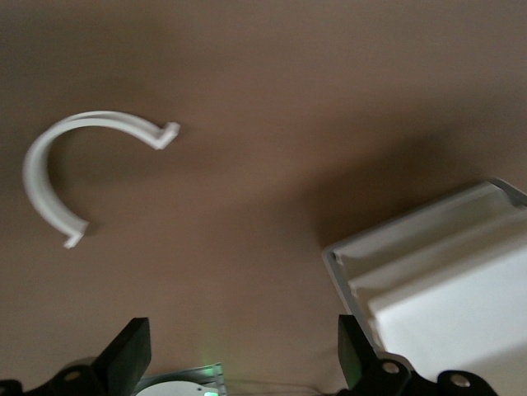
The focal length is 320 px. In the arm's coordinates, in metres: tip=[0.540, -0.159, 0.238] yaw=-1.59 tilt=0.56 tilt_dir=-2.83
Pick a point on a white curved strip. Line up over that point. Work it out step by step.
White curved strip: pixel (44, 200)
Going straight down, the gripper lands at: (213, 135)
Offset right in the picture ≈ -0.192 m
Offset up in the picture ≈ -0.051 m
Picture right, in the arm's axes = (cos(yaw), sin(yaw)) = (cos(-1.59), sin(-1.59)) = (-0.019, -1.000)
Picture up, in the arm's axes = (-sin(yaw), cos(yaw)) = (1.000, -0.019)
Move = offset right × picture right + offset up × picture up = -0.192 × (-0.019, -1.000) + (-0.051) × (1.000, -0.019) = (-0.047, 0.193) m
Target = tip + move = (0.540, -0.159) + (-0.047, 0.193) = (0.493, 0.034) m
Length of the move = √((-0.047)² + 0.193²) = 0.199 m
Lined up to begin with (within 0.02 m)? 0.199 ≥ 0.02, so no
